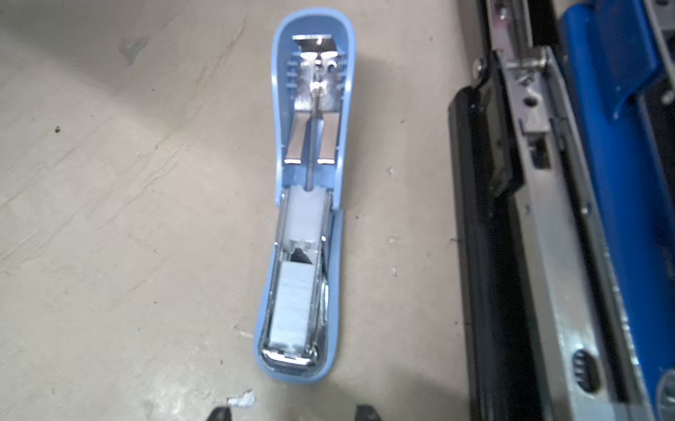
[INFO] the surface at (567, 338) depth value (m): 0.093
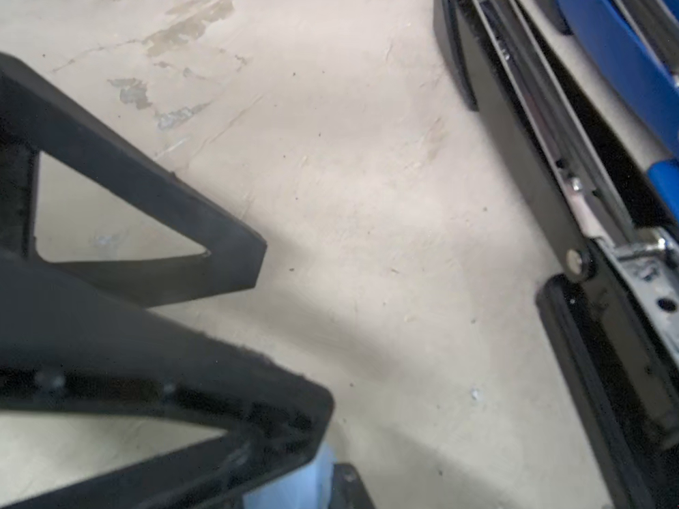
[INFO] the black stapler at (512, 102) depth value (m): 0.154
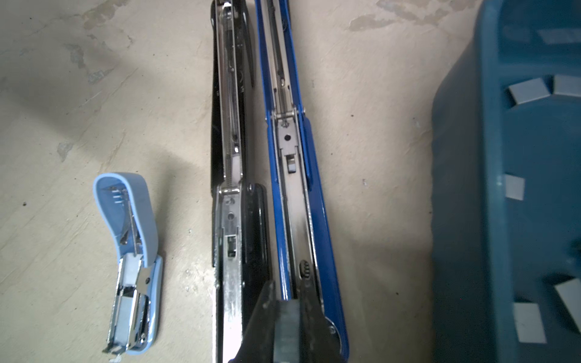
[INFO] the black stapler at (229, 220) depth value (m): 0.119
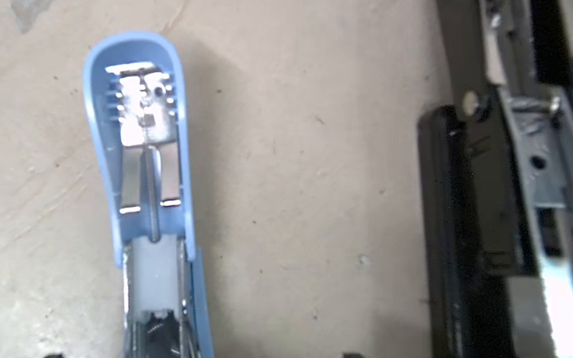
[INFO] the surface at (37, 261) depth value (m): 0.121
